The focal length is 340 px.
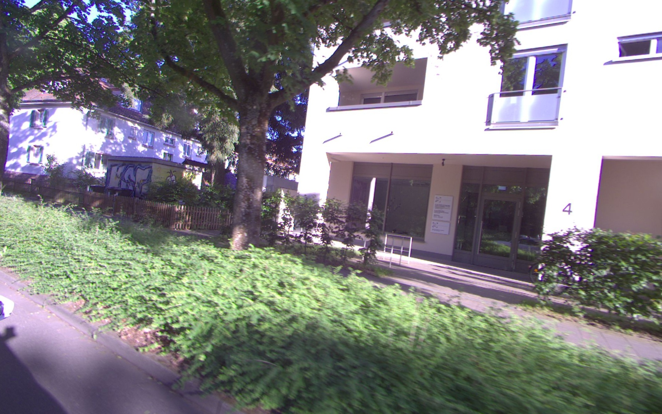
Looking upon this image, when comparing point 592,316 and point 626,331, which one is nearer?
point 626,331

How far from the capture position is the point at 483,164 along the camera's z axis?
12.3 m

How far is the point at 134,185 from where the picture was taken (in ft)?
59.9

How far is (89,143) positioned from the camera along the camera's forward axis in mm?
26109

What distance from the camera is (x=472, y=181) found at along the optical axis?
1296cm

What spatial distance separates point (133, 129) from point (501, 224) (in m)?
29.8

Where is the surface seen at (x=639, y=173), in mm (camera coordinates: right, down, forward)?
(9305, -1250, 10322)

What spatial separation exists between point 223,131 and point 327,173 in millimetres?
6799

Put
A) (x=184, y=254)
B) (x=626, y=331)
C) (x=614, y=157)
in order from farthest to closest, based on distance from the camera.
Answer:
(x=614, y=157)
(x=626, y=331)
(x=184, y=254)

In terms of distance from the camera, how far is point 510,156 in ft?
34.2

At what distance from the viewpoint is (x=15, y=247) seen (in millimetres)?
5531

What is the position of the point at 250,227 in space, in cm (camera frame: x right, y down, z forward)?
(-112, 15, 468)

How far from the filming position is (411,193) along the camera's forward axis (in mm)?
17396

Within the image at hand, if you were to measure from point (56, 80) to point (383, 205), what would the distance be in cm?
1423

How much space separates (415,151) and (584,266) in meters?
6.64

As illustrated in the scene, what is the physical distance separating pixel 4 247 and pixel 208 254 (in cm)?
405

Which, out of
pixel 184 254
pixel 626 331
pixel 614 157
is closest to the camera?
pixel 184 254

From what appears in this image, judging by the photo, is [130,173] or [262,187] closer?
[262,187]

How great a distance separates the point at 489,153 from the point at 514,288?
4.12m

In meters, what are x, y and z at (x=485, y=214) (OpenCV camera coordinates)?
(5.69, -0.07, 12.67)

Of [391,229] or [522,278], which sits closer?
[522,278]

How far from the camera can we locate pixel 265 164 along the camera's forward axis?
16.0 feet

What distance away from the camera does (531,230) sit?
38.9 ft
